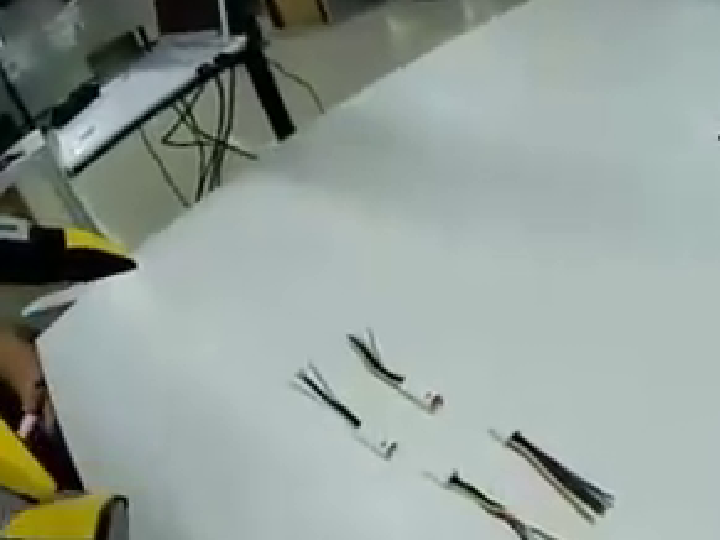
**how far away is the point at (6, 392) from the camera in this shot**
~69.4 centimetres

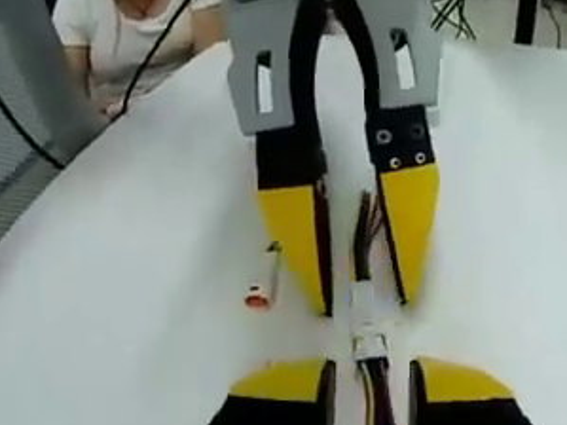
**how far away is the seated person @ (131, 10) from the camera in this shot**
~71.5 centimetres

